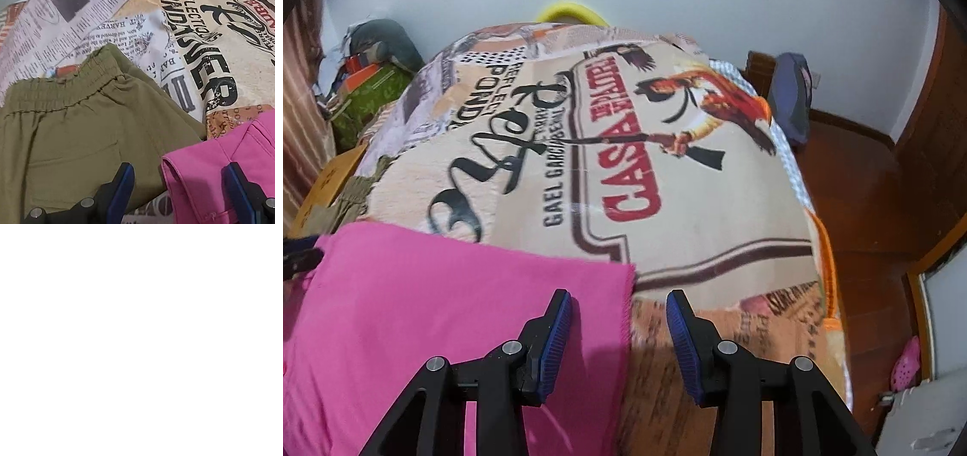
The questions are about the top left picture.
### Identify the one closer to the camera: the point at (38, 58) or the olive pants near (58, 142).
the olive pants near (58, 142)

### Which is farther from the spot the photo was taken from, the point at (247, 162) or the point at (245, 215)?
the point at (247, 162)

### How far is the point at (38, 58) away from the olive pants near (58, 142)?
14.7 cm

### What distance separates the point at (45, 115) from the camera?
20.4 cm

